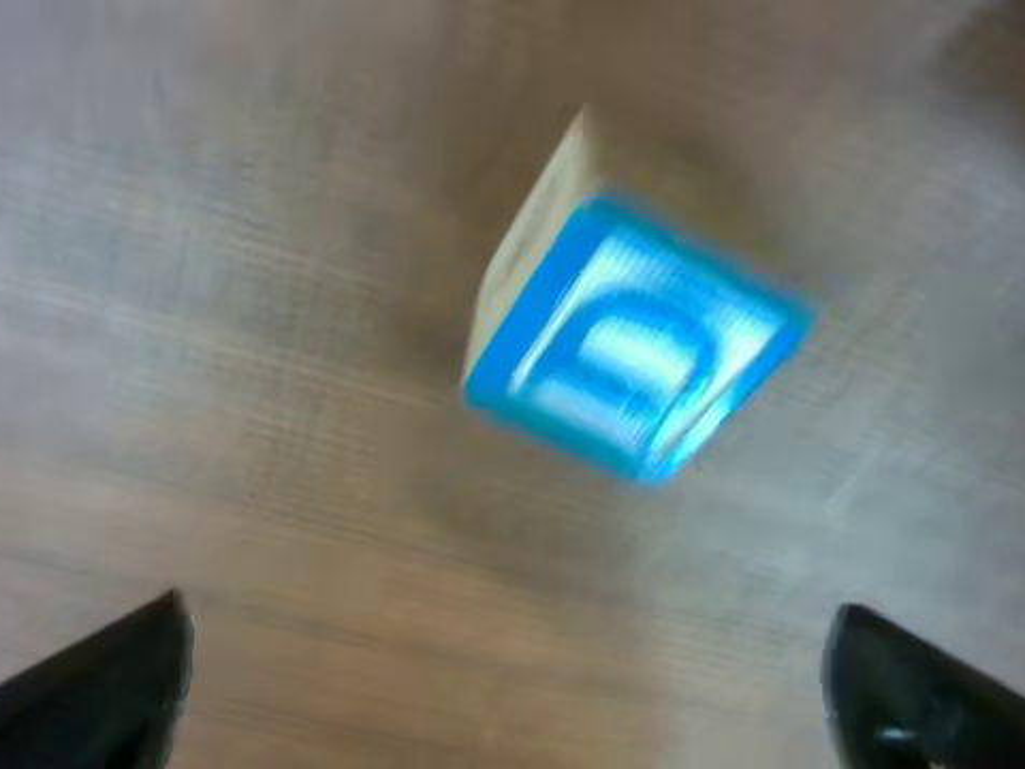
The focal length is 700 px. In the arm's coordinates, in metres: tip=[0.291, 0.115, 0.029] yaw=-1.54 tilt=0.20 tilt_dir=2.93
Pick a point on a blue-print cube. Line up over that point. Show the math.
Blue-print cube: pixel (631, 332)
Spot straight below the gripper: (519, 445)
Gap right in the image ≈ 0.012 m
Gap up in the image ≈ 0.044 m
Image right, in the arm's axes = (cos(yaw), sin(yaw)) = (cos(-1.54), sin(-1.54)) = (0.031, -1.000)
Image up, in the arm's axes = (-sin(yaw), cos(yaw)) = (1.000, 0.031)
Move = gap right × image right + gap up × image up = 0.012 × (0.031, -1.000) + 0.044 × (1.000, 0.031) = (0.044, -0.011) m
Goal = tip + move = (0.291, 0.115) + (0.044, -0.011) = (0.335, 0.104) m
Distance to move = √(0.044² + (-0.011)²) = 0.045 m
Lined up already (within 0.02 m)? 0.045 ≥ 0.02, so no
